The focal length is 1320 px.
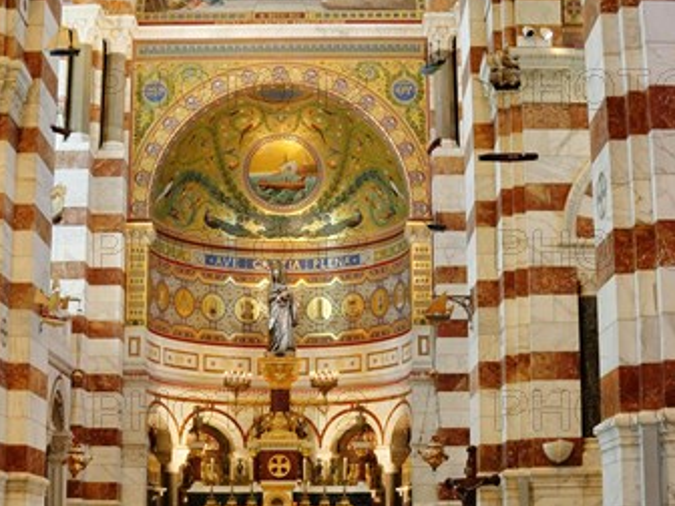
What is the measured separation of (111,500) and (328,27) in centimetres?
1045

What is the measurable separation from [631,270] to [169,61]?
18.5 meters

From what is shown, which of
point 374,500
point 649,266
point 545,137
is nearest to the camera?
point 649,266

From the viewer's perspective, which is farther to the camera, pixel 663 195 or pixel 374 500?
pixel 374 500

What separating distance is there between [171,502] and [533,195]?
48.5ft

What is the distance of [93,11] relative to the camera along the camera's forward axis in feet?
83.1

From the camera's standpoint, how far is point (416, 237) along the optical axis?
2611 centimetres

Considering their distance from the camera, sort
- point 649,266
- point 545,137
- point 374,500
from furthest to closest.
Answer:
point 374,500, point 545,137, point 649,266

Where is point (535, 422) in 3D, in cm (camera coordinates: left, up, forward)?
(-212, -182, 1417)

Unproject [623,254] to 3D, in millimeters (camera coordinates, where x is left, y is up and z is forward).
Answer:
(-2136, -10, 9967)

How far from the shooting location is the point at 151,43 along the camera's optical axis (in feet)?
88.7

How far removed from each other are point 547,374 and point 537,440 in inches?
28.5

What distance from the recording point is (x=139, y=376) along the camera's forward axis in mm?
25739

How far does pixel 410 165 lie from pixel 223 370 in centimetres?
641

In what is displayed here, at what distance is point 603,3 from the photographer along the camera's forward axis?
10.5 meters

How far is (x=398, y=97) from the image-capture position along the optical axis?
1058 inches

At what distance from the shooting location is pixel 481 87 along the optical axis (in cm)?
1645

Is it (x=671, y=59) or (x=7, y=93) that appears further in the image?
(x=7, y=93)

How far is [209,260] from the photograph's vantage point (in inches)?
1164

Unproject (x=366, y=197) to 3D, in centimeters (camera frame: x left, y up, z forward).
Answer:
(-64, 123, 2952)

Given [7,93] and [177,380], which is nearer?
[7,93]

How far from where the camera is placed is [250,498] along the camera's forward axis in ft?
86.9

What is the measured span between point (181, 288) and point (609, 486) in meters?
19.7
